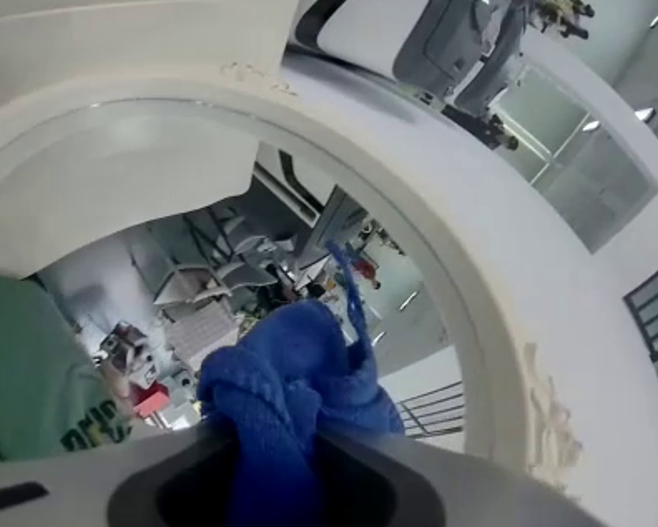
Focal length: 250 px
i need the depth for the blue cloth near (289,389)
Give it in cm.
Approx. 9.1 cm
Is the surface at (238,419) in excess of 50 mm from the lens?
Yes
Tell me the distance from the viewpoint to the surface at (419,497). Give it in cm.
Approx. 4.5 cm
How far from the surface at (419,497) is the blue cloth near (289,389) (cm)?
Approx. 6.0 cm
